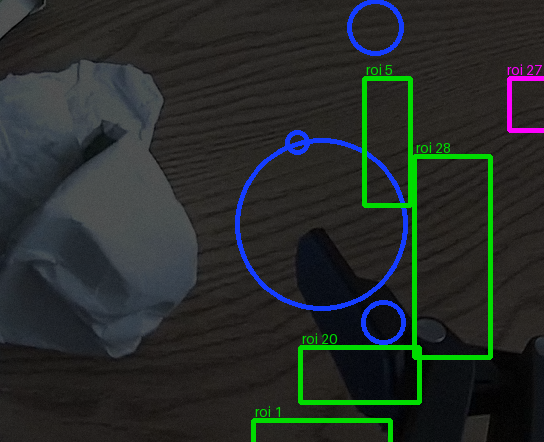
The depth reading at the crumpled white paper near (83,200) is 0.109 m.
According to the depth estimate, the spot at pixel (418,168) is 0.168 m from the camera.
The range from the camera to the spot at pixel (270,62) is 0.192 m.
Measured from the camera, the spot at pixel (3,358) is 0.159 m away.
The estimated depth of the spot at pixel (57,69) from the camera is 0.209 m.
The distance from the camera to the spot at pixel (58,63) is 0.210 m.
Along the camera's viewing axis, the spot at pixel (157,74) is 0.198 m out.
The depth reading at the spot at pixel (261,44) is 0.196 m.
